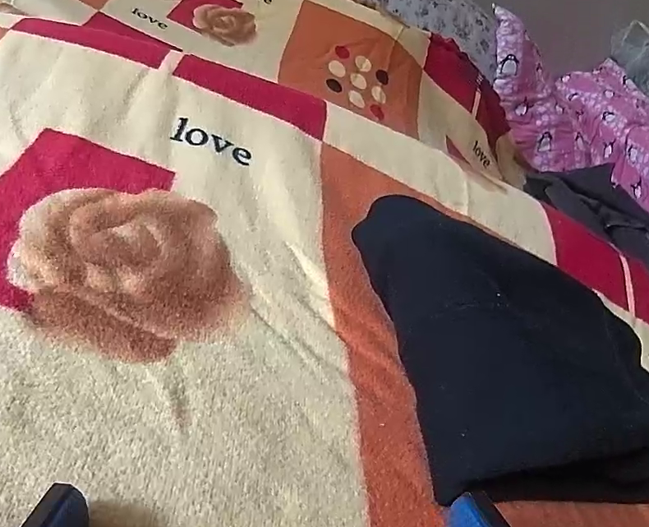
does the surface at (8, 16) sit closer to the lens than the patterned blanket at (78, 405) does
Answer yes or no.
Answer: No
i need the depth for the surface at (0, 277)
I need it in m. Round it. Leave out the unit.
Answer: 0.16
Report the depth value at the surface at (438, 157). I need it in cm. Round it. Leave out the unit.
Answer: 45
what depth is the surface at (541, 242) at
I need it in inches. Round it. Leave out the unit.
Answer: 18
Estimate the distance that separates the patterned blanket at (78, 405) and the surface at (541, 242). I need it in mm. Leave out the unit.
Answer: 435
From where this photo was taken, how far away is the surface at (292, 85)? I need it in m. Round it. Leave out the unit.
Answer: 0.69
